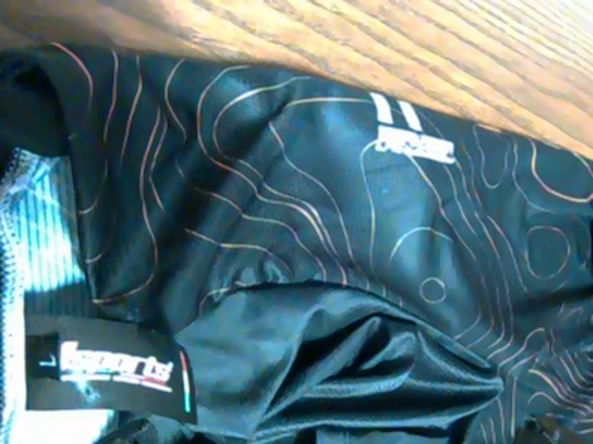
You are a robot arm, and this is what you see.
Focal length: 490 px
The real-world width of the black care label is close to 24 mm.
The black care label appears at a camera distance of 134 mm.
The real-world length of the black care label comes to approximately 44 mm.
